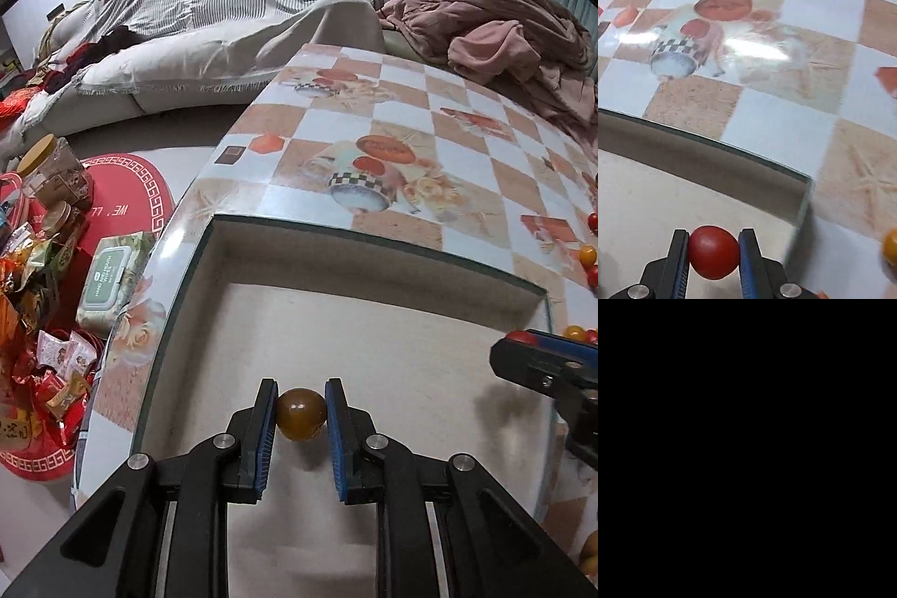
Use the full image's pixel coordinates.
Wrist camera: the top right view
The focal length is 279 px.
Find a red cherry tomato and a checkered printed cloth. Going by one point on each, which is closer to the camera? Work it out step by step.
Red cherry tomato: pixel (713, 252), depth ≈ 10.8 cm
Checkered printed cloth: pixel (764, 50), depth ≈ 18.8 cm
Depths: 10.8 < 18.8
Answer: red cherry tomato
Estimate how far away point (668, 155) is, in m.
0.184
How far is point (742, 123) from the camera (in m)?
0.179
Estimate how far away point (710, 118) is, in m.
0.187
